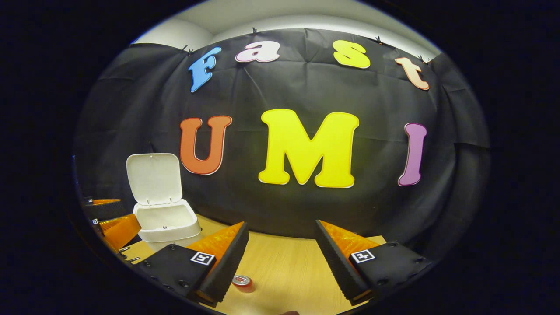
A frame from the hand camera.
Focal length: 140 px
(1) Which is further off, pixel <322, 200> or pixel <176, 194>?
Solution: pixel <322, 200>
(2) Which is further off, pixel <199, 92> or pixel <174, 216>?
Solution: pixel <199, 92>
(3) How far does the camera sit from pixel <292, 164> in centimeters?
Solution: 55.9
(4) Say the depth of pixel <269, 123>. (in centimeters)
Solution: 55.1
(5) Pixel <332, 126> is how far from the camera in centimeters?
Solution: 51.8
(6) What is the Euclidean distance between pixel <332, 126> and pixel <292, 164> in centimeters?
Solution: 24.2
(7) Estimate the true distance between pixel <199, 92> and pixel <269, 123>. (in centimeters)
Solution: 48.2
